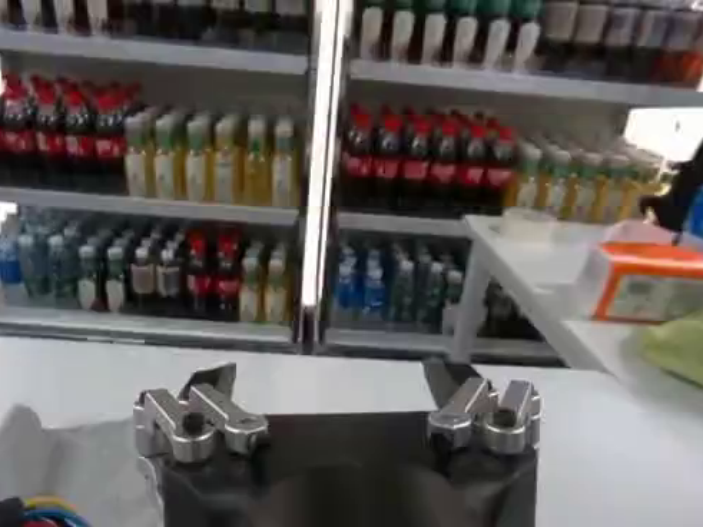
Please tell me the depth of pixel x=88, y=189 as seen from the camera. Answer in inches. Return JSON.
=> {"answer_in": 45.0}
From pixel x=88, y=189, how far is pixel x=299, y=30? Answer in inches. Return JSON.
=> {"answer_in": 25.5}
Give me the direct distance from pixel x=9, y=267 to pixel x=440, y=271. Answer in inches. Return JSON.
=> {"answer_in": 45.0}
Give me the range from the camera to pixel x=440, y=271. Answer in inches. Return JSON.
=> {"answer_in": 50.6}
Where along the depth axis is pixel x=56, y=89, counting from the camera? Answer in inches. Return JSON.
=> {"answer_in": 46.2}
